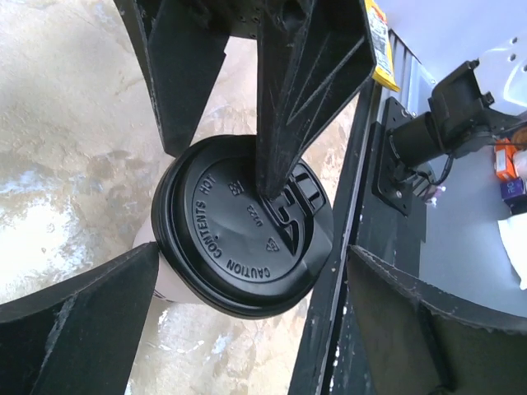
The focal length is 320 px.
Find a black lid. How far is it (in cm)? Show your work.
Position in the image: (251, 254)
Edge pixels: (160, 183), (321, 267)
Span in pixels = √((321 − 160)² + (267 − 183)²) = 182 px
Physical span ≈ 8.3 cm
Depth = focal length × physical span / span in pixels = 320 × 8.3 / 182 = 14.6 cm
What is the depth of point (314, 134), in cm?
15.2
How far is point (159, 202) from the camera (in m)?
0.127
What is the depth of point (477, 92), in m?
0.349
